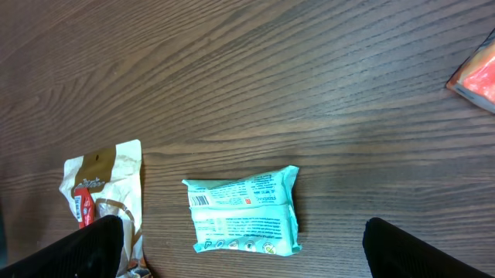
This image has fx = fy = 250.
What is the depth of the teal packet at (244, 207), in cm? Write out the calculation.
Actual size ≈ 6.5 cm
Edge pixels: (241, 179), (250, 251)
Size in the image = √((250 − 241)² + (251 − 179)²) = 73 px
Depth = focal length × actual size / size in the image = 250 × 6.5 / 73 = 22.3 cm
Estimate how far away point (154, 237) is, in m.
0.31
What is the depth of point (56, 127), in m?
0.38
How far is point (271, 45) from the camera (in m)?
0.24
